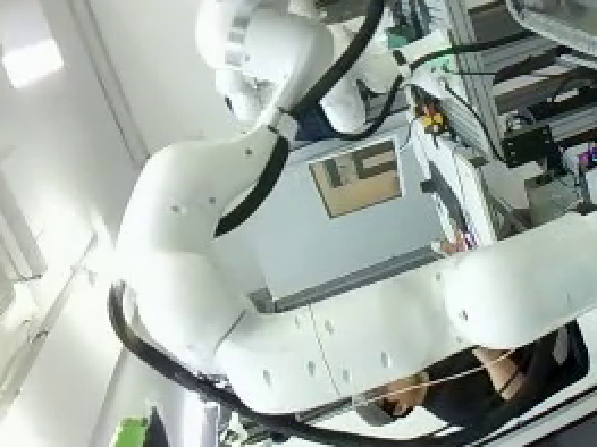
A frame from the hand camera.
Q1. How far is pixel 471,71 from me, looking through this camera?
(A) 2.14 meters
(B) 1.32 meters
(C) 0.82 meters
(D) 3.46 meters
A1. A

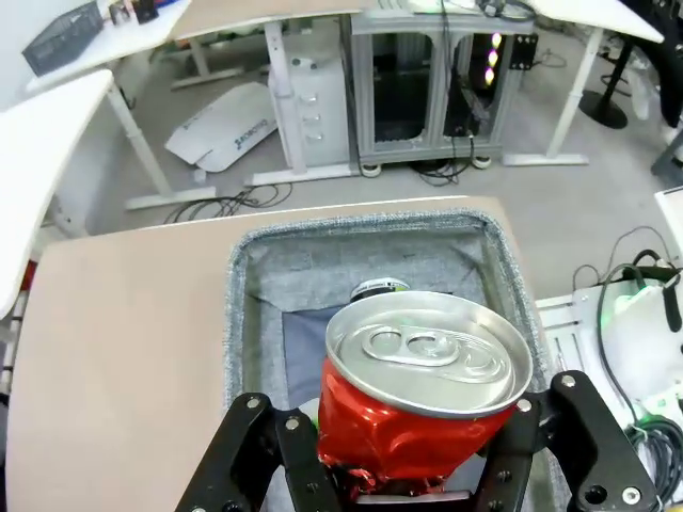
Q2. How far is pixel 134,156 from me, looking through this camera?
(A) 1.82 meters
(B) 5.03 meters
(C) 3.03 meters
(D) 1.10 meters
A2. A

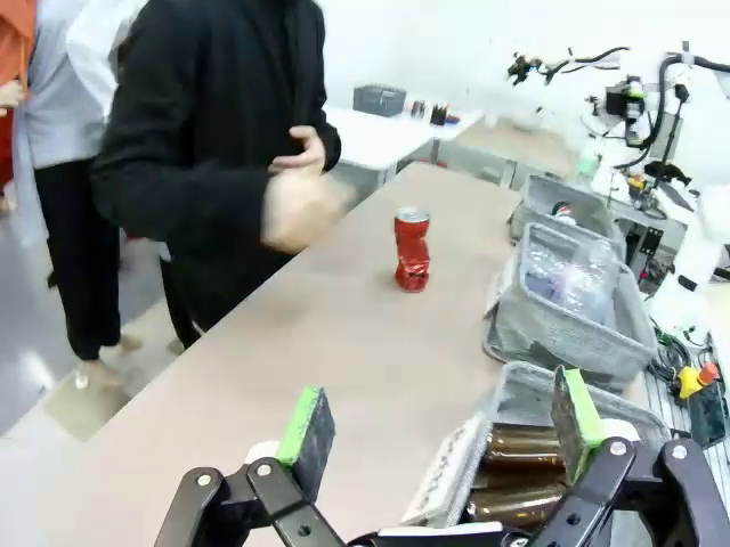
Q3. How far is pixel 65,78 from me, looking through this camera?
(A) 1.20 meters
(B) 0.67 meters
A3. B

